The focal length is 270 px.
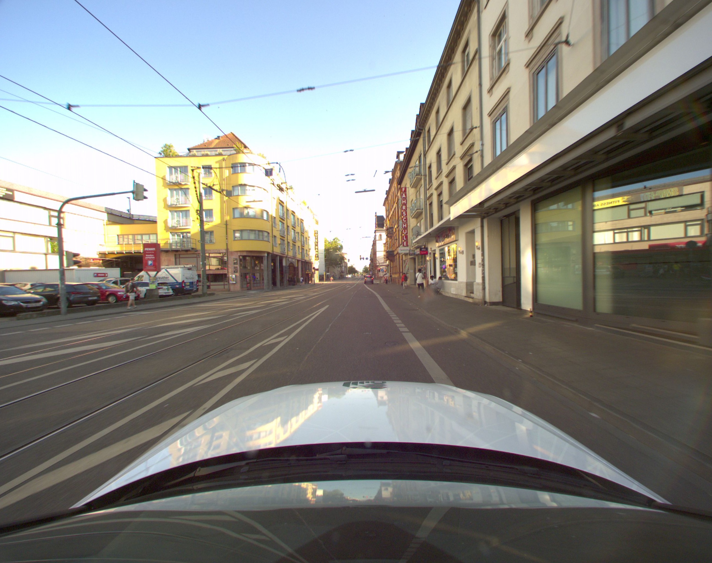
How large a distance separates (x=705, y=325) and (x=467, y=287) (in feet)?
30.5

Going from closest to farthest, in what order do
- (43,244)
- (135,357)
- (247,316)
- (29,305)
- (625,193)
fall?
(135,357)
(625,193)
(247,316)
(29,305)
(43,244)

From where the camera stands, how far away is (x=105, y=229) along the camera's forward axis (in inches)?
1360

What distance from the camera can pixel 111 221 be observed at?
1406 inches

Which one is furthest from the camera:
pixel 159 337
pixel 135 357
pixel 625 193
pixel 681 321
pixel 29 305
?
pixel 29 305

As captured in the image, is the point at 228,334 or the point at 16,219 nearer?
the point at 228,334

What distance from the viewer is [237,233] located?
107 feet

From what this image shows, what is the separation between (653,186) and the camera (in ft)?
25.6

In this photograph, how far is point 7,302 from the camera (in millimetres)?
12048

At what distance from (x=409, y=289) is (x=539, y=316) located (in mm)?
17179

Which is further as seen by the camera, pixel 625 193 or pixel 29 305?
pixel 29 305

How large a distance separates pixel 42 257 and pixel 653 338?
4509 cm

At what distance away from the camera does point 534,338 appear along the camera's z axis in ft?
18.5

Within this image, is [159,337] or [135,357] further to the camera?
[159,337]

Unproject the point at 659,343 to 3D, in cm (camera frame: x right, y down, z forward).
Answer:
(515, 108, 459)

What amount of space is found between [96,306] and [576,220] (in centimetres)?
2163

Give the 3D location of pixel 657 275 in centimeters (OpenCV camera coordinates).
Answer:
(559, -9, 502)

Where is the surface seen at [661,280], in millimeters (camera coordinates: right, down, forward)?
(5618, 7, 4978)

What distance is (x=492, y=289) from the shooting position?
11104 mm

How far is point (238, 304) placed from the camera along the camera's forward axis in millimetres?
16612

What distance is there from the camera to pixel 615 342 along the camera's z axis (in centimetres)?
489

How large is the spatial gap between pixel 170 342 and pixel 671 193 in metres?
15.2

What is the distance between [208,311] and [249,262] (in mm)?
25045
